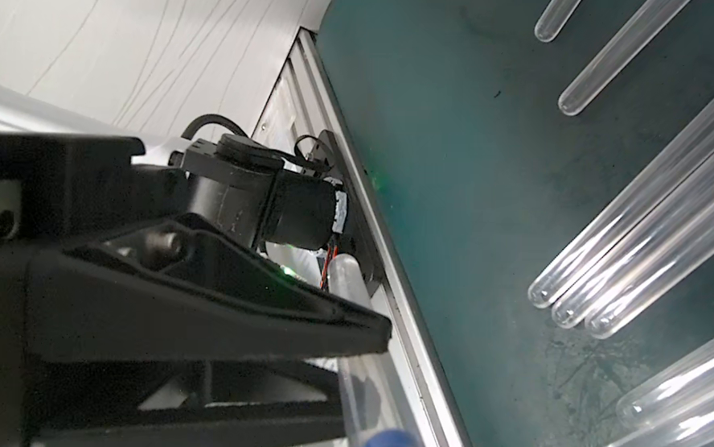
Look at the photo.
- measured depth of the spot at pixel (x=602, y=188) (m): 0.270
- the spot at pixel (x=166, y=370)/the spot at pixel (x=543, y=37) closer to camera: spot at pixel (x=166, y=370)
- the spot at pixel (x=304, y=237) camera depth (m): 0.453
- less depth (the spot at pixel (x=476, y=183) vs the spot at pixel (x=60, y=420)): spot at pixel (x=60, y=420)
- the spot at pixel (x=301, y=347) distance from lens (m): 0.128
